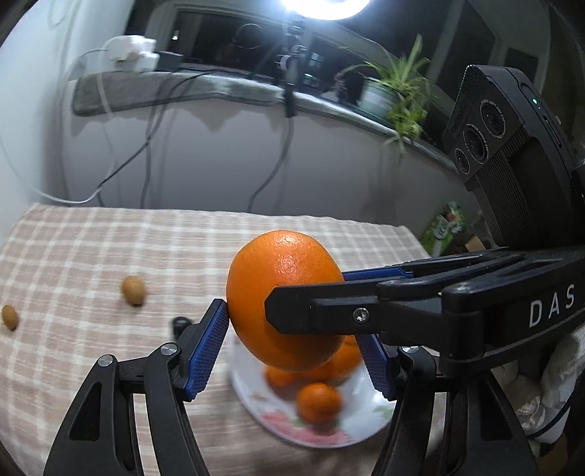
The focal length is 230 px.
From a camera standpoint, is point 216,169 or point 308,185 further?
point 308,185

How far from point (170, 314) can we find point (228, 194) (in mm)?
355

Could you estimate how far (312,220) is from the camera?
424mm

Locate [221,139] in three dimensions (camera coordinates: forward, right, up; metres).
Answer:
(0.424, -0.141, 0.197)

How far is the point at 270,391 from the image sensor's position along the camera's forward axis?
0.17m

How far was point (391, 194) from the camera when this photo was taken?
665mm

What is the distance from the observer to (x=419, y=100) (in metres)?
0.45

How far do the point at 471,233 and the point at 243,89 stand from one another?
905 millimetres

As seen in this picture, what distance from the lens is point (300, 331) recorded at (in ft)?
0.27

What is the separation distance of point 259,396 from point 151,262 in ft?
0.64

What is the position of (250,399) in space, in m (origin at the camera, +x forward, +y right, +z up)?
(0.141, -0.031, -0.120)

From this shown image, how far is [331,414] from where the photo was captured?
0.14 m

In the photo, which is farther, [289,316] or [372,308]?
[289,316]

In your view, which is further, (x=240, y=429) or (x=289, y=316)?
(x=240, y=429)

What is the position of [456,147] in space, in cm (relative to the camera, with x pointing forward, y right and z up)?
(11.1, 10.2, 5.6)

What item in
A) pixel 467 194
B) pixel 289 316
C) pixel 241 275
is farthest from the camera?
pixel 467 194

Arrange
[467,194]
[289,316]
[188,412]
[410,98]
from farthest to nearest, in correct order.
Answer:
[467,194] → [410,98] → [188,412] → [289,316]

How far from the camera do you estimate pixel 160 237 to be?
0.905ft

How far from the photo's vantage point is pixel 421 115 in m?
0.40

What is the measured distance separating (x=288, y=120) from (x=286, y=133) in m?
0.03

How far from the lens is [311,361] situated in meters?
0.10

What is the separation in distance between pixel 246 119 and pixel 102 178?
0.34 metres

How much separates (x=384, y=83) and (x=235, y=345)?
24.57 inches
